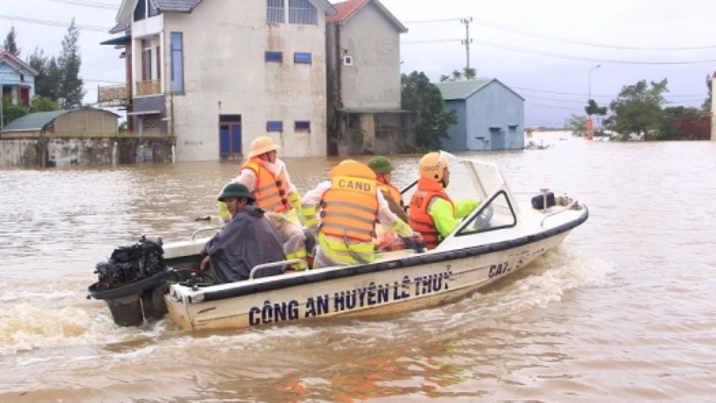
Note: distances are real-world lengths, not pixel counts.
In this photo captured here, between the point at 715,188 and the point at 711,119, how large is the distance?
45960 mm

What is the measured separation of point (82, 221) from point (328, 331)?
9.39m

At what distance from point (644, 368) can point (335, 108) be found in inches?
1544

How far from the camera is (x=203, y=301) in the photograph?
6.97 m

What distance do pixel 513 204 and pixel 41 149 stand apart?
95.8ft

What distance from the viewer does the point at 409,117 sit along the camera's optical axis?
47645 mm

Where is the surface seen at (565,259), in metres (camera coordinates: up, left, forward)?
(-0.69, -2.48, 10.73)

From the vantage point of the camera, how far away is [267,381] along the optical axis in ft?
19.9

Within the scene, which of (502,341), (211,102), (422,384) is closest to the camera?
(422,384)

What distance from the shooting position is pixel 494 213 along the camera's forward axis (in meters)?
9.52

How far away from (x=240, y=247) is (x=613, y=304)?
369 centimetres

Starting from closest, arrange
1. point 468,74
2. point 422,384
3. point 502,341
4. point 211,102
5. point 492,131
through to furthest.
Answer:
point 422,384, point 502,341, point 211,102, point 492,131, point 468,74

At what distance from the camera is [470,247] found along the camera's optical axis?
28.8ft

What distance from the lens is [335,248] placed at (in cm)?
794

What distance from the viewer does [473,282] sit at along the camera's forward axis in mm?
8958

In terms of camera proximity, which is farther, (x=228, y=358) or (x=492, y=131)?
(x=492, y=131)

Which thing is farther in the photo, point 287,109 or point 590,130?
point 590,130

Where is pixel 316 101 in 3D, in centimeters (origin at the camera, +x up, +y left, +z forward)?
(492, 204, 4351)

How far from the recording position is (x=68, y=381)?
19.4 ft

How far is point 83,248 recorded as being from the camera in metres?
12.3

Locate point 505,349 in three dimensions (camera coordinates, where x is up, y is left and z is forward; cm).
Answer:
(-115, -115, 699)

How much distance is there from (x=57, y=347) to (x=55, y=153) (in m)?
29.9
